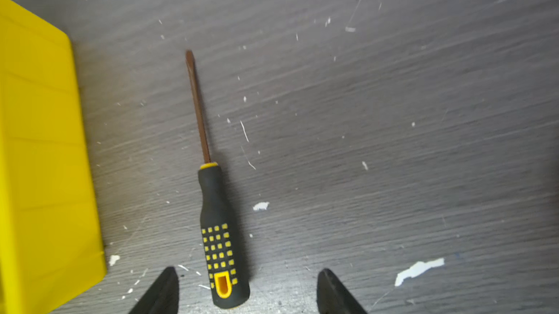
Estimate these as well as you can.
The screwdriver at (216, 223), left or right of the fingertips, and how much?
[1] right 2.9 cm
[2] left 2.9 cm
[2]
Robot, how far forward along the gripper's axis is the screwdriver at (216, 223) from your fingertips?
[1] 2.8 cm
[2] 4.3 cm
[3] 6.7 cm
[3]
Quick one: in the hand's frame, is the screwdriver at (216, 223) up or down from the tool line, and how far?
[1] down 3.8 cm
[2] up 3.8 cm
[1]
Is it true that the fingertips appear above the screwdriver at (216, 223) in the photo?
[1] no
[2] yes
[1]
